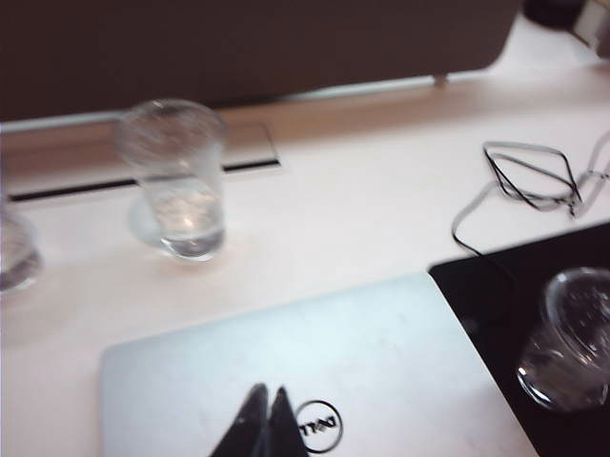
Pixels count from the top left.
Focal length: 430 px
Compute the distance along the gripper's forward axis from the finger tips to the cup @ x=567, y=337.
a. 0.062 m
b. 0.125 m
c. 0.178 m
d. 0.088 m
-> c
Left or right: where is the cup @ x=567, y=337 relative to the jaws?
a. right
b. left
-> a
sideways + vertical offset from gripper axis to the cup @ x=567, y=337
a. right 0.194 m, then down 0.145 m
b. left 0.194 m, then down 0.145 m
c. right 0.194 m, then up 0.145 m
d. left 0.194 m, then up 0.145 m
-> a
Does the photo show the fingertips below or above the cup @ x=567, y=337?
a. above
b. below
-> b
